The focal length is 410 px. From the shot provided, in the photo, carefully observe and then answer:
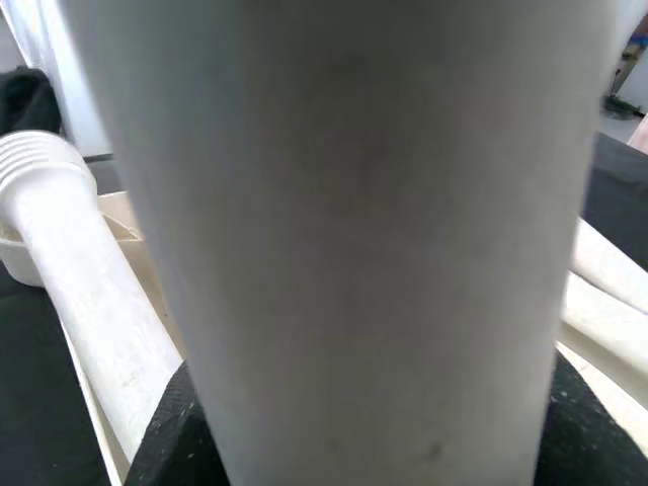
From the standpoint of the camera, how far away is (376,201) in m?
0.06

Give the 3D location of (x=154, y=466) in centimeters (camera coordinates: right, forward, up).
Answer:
(-2.4, 5.8, -3.3)

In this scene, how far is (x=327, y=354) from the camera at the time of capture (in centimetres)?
6.2

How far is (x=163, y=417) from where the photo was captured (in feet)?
0.21

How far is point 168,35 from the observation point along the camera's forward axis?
2.13 inches

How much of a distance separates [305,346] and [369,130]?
0.03 m

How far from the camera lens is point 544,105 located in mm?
54

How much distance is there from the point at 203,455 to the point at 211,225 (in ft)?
0.11

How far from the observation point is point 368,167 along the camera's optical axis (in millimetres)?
55

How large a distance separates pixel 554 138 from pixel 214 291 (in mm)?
54

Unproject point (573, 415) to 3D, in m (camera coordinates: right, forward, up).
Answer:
(0.039, 0.063, -0.027)

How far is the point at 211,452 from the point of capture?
0.205 feet

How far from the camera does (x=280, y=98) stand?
5.4 centimetres
